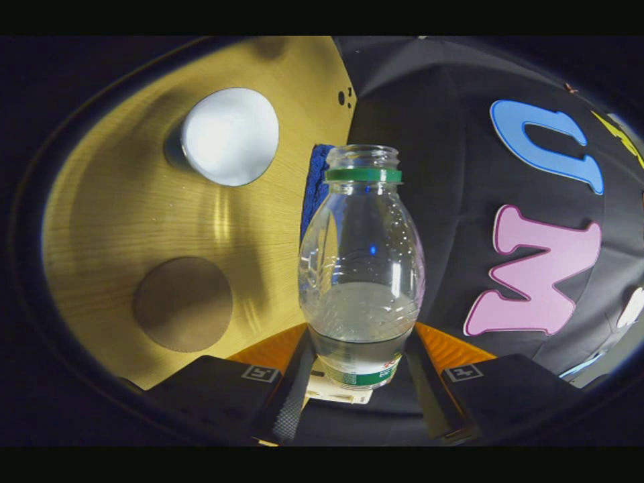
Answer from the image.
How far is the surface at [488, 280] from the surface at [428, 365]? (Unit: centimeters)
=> Between the surface at [488, 280] and the surface at [428, 365], the distance is 40.7 cm.
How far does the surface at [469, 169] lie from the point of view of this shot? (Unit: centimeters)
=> The distance between the lens and the surface at [469, 169] is 35.3 cm.
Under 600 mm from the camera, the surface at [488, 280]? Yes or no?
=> yes
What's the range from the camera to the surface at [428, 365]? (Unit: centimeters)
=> The surface at [428, 365] lies at roughly 7.7 cm from the camera.
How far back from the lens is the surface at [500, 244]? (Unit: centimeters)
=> The z-distance from the camera to the surface at [500, 244] is 32.0 cm.
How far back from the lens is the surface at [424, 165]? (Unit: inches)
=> The surface at [424, 165] lies at roughly 15.9 in from the camera.
